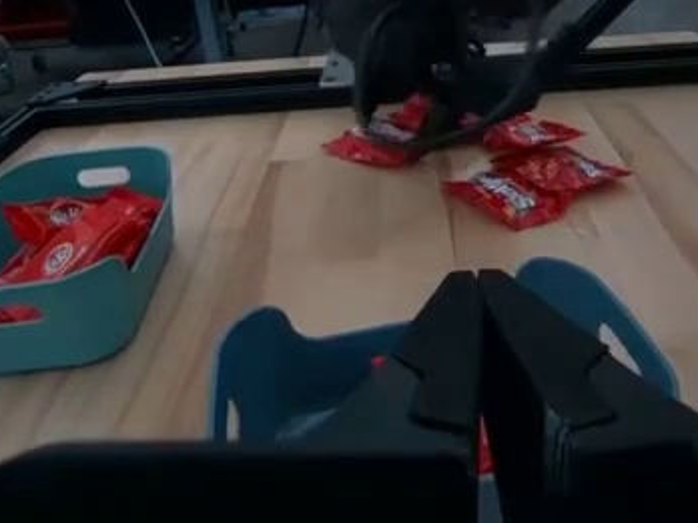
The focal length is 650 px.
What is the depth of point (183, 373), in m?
0.319
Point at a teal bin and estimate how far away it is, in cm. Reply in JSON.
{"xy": [93, 303], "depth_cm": 31.1}
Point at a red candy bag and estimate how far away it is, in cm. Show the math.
Pixel: (556, 171)
Endpoints: (496, 169), (622, 169)
Apparent size = 622 - 496 = 126 px
Physical size ≈ 9.1 cm
Distance = focal length * physical size / apparent size = 650 * 9.1 / 126 = 46.9 cm
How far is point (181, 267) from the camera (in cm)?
40.4
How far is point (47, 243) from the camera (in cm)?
35.2
